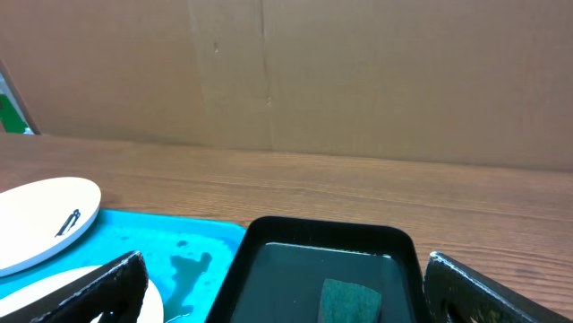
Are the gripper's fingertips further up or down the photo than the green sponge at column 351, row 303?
up

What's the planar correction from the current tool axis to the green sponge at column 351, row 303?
right: 6.0 centimeters, down: 15.6 centimeters

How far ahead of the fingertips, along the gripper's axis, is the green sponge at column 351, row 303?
11.3 centimeters

